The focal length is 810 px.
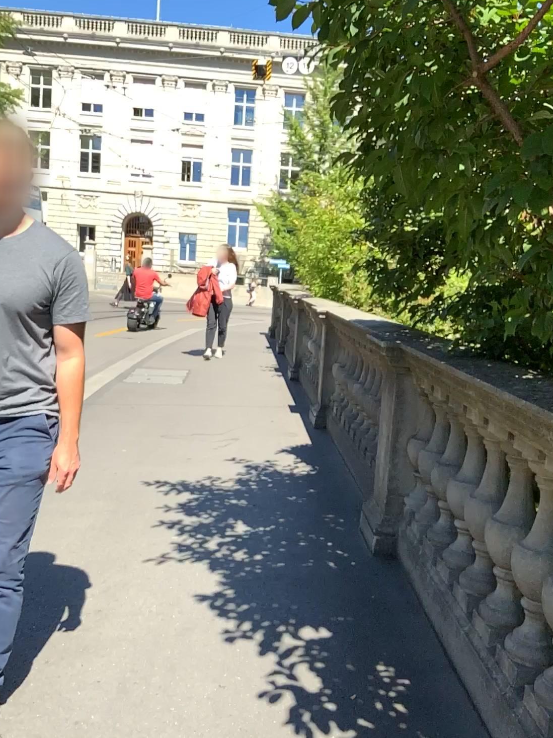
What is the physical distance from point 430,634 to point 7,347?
1.87 meters

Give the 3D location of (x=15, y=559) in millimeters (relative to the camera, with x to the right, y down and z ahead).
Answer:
(-765, 558, 2364)

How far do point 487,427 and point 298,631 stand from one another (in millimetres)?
1075

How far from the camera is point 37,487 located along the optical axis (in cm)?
234

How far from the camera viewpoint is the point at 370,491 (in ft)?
15.8

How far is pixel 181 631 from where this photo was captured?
3011mm

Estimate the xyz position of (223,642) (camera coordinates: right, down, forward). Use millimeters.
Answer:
(-197, 1005, 2925)

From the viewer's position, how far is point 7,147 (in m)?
2.21

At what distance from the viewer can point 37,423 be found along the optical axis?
2.39 meters

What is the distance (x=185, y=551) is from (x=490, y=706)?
6.07 feet

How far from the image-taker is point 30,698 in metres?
2.50

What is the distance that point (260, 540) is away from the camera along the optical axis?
407cm

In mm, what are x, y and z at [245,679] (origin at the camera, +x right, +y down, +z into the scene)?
(-103, 1041, 2656)

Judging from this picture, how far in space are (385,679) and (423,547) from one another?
3.07 ft

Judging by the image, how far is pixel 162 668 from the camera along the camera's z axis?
107 inches

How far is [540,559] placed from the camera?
2242mm
